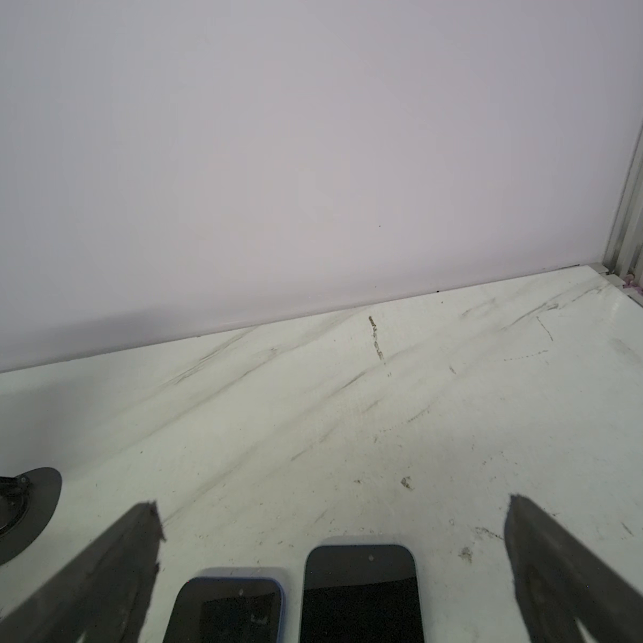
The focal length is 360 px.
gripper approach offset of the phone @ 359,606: 0.05 meters
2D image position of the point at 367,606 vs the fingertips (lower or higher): lower
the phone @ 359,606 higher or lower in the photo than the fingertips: lower
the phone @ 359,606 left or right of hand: right
